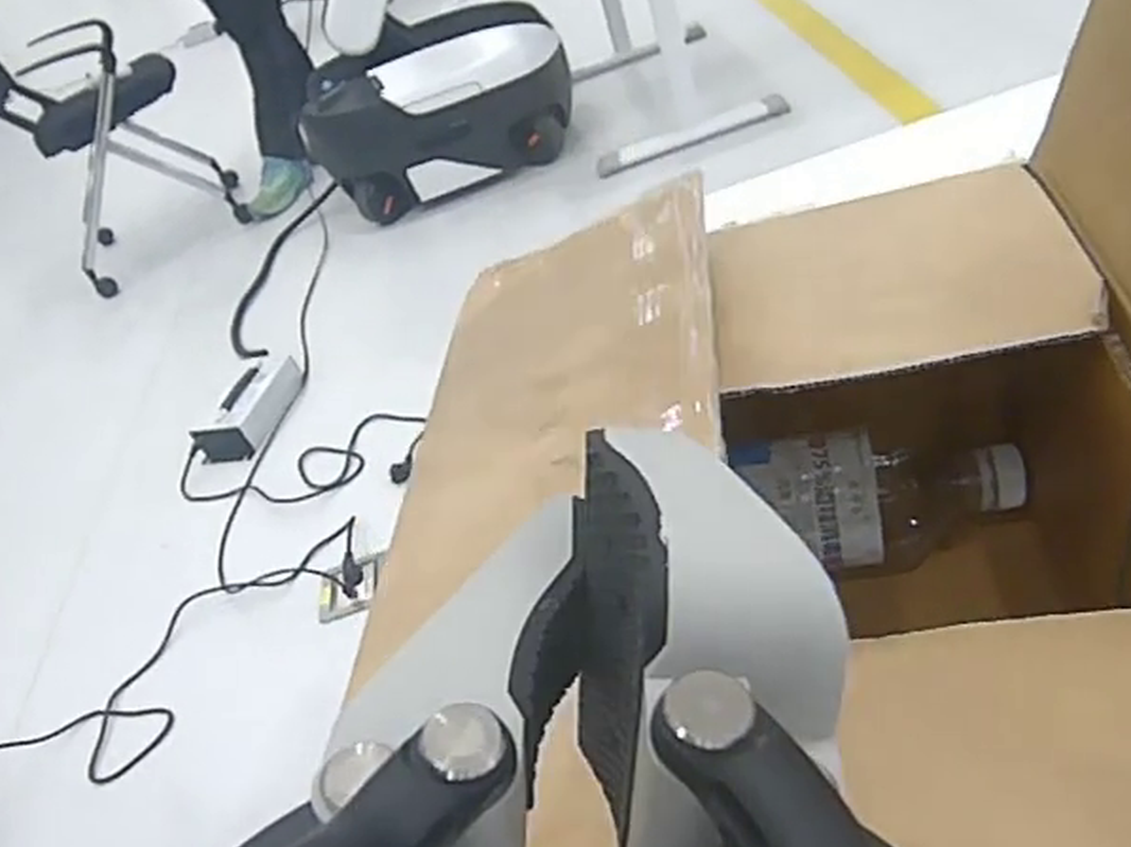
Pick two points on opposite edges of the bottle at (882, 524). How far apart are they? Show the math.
Real size ≈ 5.5 cm
Endpoints: (877, 449), (885, 570)
Size in the image = √((885 - 877)² + (570 - 449)²) = 121 px
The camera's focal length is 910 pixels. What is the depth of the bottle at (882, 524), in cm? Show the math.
Distance = focal length × real size / size in the image = 910 × 5.5 / 121 = 41.4 cm
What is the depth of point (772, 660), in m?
0.096
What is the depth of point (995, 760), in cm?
21.9
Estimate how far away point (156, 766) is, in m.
1.280
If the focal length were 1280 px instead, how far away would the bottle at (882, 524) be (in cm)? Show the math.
Distance = focal length × real size / size in the image = 1280 × 5.5 / 121 = 58.2 cm
